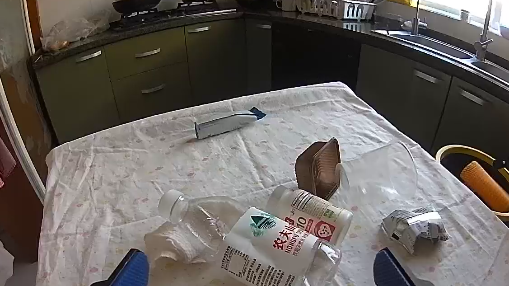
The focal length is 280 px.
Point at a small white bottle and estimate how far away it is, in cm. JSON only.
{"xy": [315, 215], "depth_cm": 25.6}
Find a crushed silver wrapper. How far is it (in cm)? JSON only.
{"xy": [414, 231], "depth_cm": 25.2}
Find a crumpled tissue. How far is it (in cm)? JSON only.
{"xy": [175, 245], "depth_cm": 24.4}
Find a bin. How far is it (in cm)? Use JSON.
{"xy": [445, 152], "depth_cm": 50.5}
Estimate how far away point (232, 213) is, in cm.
24.0
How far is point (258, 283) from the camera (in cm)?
20.4
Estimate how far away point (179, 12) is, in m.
1.463
